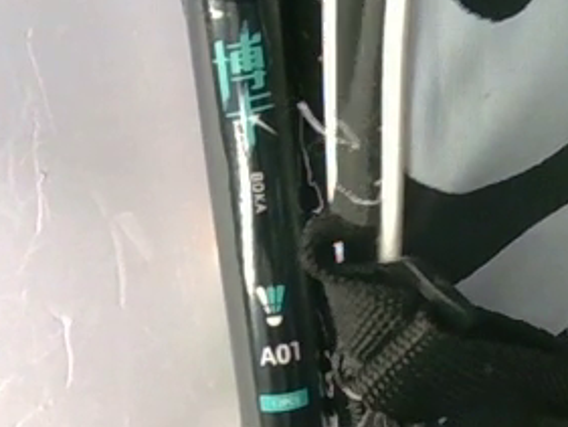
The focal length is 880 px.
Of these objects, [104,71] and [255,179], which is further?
[104,71]

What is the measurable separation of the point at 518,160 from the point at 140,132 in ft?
2.238

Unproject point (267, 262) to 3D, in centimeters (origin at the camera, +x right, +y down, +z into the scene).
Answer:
(-1.0, 3.5, 62.8)

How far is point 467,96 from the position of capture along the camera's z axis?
13.2cm

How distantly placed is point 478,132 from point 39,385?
26.47 inches

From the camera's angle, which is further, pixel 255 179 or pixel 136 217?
pixel 136 217

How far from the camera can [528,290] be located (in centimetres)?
14.8

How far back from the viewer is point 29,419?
74.2cm

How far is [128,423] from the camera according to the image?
78.0cm

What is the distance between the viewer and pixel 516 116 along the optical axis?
13.8 centimetres

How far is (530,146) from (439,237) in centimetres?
2.2

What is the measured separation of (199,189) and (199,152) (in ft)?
0.108

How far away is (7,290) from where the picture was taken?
0.741 metres

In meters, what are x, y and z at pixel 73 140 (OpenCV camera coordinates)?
(-0.172, -0.058, 0.773)

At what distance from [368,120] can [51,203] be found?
2.168 ft

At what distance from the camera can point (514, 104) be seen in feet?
0.449

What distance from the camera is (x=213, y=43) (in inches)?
23.42

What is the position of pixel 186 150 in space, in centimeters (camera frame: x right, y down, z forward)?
(-8.4, -5.5, 82.0)

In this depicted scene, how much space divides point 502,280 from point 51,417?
0.667 m

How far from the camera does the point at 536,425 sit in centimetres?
14.3
